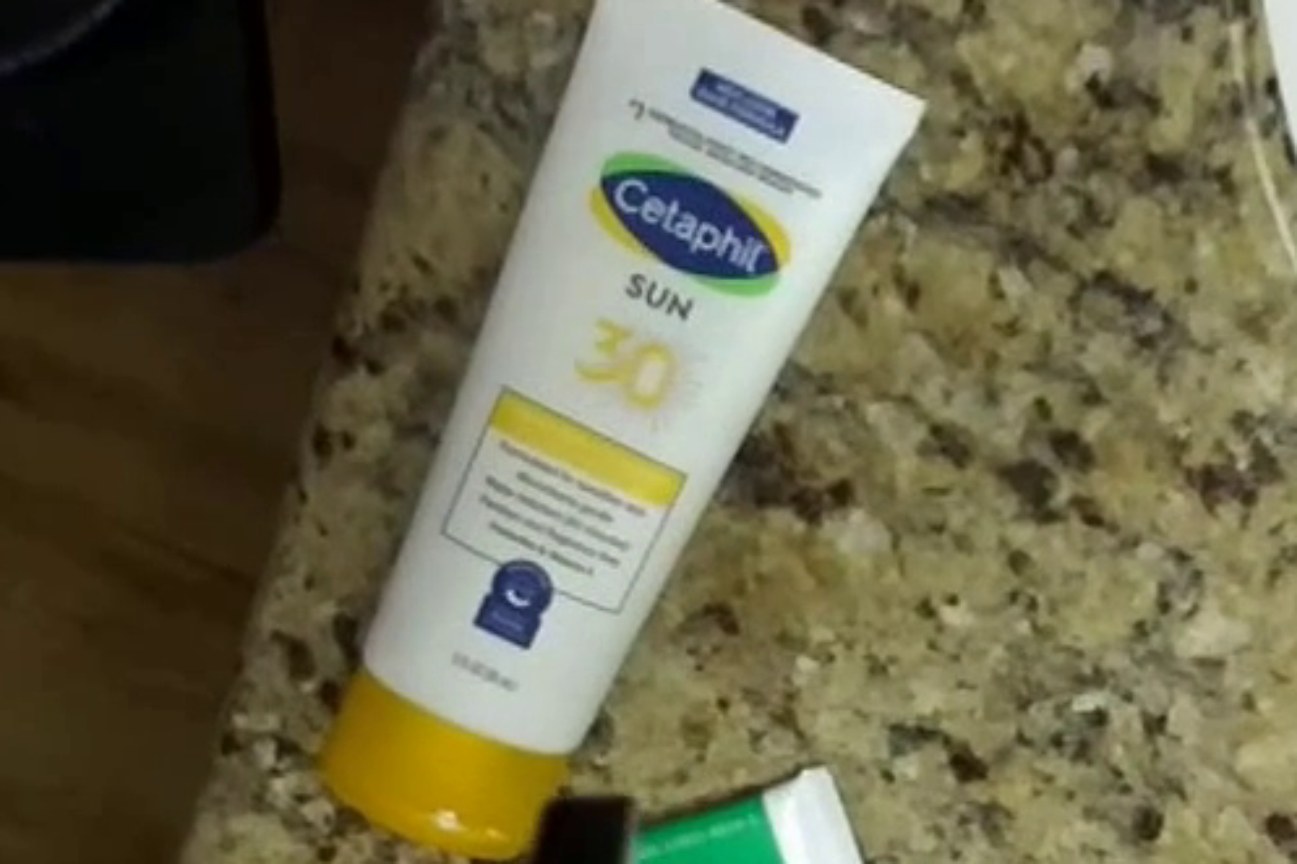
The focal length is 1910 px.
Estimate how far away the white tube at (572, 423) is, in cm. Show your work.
Physical span ≈ 16.5 cm
Endpoints: (371, 827), (771, 26)
Span in the image = √((771 - 371)² + (827 - 26)²) = 895 px
Distance from the camera = focal length × physical span / span in the image = 1910 × 16.5 / 895 = 35.2 cm
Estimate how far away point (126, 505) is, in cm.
136.1
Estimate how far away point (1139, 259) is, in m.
0.340
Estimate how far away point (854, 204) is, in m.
0.337
